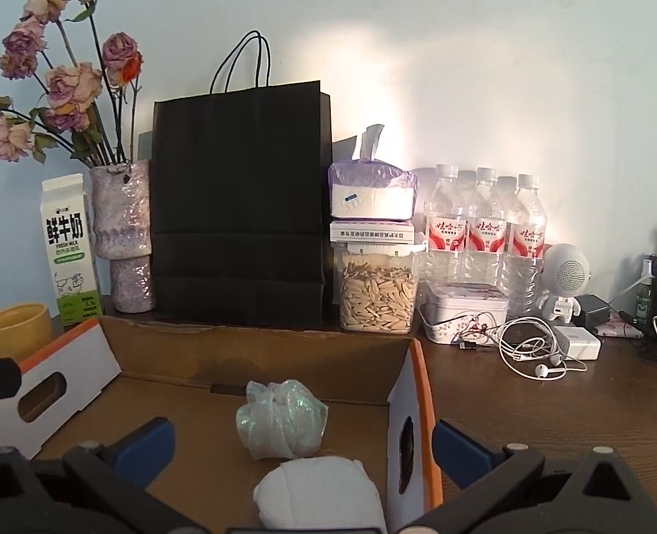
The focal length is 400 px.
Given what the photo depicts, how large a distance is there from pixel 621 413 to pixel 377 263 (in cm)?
34.9

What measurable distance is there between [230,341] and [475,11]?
1.967ft

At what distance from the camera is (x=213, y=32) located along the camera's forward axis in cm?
55.7

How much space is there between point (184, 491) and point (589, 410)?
0.40m

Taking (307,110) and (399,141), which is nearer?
(307,110)

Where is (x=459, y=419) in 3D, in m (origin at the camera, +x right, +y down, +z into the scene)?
(0.122, 0.136, 0.330)

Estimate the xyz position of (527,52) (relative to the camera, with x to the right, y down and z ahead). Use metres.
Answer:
(0.315, -0.352, 0.503)

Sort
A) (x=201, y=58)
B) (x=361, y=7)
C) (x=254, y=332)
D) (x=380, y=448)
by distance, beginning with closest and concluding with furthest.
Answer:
(x=380, y=448), (x=254, y=332), (x=361, y=7), (x=201, y=58)

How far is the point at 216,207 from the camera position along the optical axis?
520mm

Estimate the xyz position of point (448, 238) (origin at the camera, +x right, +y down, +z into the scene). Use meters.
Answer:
(0.169, -0.043, 0.544)

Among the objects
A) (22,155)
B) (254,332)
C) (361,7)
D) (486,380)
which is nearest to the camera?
(254,332)

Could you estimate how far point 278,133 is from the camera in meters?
0.48

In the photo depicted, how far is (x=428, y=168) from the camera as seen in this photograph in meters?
0.57

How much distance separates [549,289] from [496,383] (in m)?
0.24

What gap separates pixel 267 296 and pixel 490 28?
0.54 metres

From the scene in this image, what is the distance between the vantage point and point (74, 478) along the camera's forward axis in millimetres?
63

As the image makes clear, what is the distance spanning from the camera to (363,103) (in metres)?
0.56

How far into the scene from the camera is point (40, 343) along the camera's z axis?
0.36 meters

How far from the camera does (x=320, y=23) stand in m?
0.54

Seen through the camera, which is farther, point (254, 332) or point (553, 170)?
point (553, 170)

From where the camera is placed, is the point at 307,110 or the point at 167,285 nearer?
the point at 307,110

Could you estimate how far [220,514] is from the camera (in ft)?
0.72

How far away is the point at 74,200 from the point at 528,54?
0.73 metres
